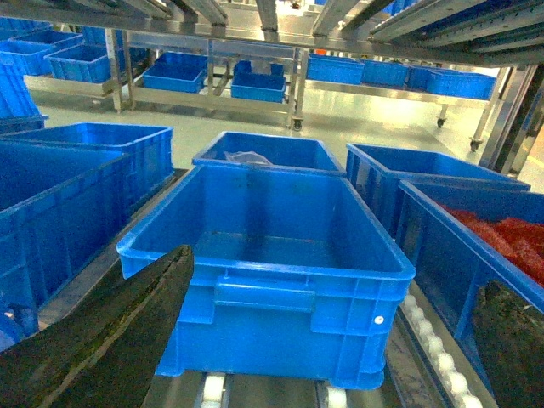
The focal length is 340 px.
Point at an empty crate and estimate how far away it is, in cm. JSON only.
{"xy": [273, 246], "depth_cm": 75.1}
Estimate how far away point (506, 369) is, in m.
0.082
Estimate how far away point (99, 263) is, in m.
0.586
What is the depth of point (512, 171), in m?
1.030
